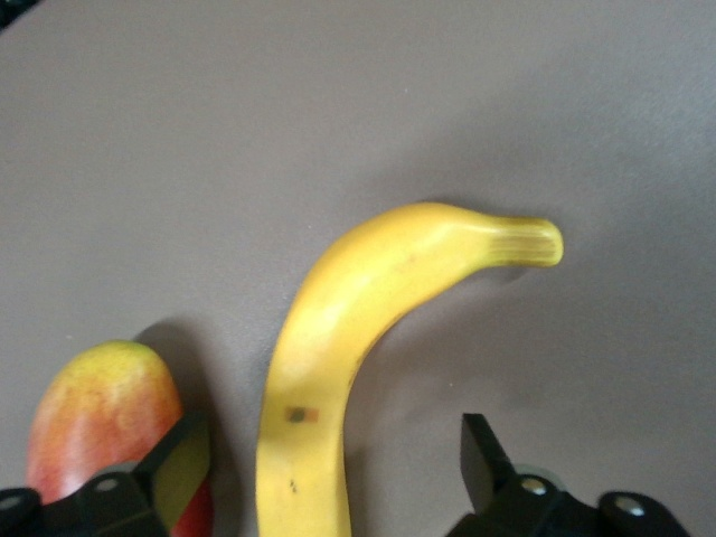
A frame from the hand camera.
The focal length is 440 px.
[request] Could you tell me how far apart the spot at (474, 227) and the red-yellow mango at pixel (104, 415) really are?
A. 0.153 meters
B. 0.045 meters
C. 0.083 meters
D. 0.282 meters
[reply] A.
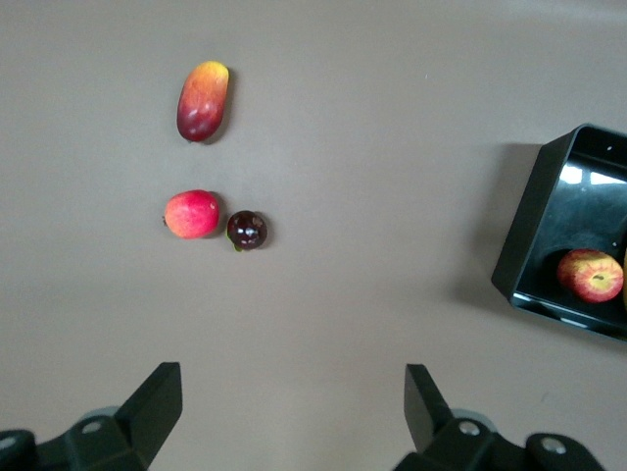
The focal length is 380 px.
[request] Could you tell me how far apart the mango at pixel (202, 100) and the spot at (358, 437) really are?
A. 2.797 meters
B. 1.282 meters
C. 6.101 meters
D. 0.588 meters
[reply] D.
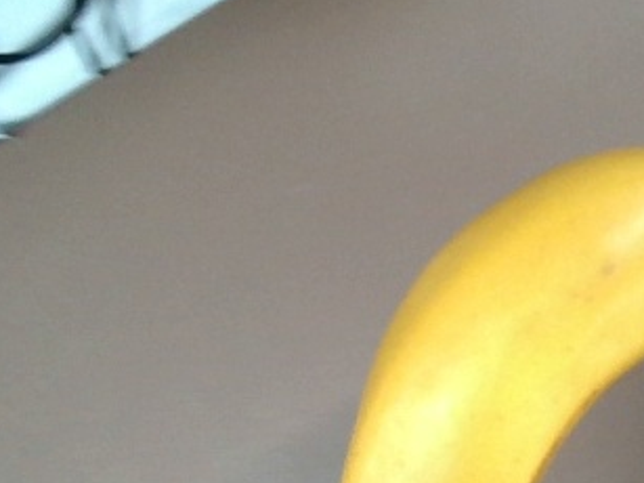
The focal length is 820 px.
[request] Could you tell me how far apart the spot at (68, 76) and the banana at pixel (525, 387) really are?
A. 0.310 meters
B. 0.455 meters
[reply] A.
